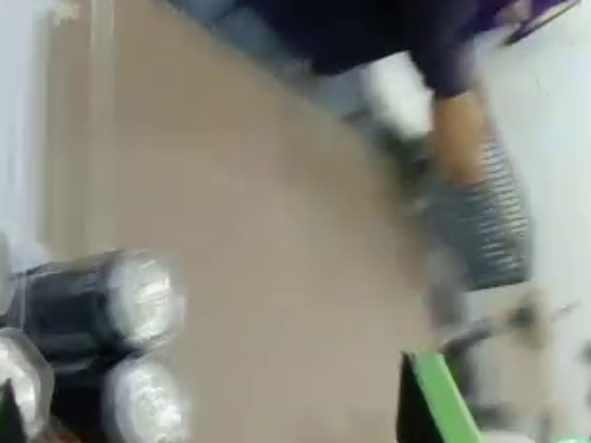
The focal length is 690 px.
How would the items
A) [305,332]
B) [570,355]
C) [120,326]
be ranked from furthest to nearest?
[570,355], [305,332], [120,326]

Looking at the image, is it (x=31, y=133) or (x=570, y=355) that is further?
(x=570, y=355)

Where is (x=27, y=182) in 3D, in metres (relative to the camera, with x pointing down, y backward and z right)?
(-0.029, -0.492, -0.199)

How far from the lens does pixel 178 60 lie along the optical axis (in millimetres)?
720

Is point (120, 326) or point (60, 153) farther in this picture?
point (60, 153)

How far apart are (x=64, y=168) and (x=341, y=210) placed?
1.790 ft

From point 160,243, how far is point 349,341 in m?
0.404

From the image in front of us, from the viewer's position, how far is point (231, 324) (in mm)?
702

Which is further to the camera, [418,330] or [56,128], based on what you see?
[418,330]

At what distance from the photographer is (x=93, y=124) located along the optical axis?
578mm

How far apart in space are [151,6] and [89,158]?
0.710 feet

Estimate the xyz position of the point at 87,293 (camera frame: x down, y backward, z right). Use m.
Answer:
(0.039, -0.354, -0.109)

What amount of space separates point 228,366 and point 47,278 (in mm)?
329

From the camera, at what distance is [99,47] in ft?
1.992

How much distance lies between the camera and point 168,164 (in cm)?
66.6

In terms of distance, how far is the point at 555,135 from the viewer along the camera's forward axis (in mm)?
4828

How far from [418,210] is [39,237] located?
0.966 meters

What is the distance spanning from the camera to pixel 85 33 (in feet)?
1.945

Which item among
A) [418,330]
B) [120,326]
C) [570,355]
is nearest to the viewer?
[120,326]

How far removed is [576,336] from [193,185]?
14.602 ft

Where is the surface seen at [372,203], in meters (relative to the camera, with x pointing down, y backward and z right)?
(-0.029, -1.140, 0.128)

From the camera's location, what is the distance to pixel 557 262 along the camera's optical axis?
4.678 metres

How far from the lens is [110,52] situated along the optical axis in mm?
621
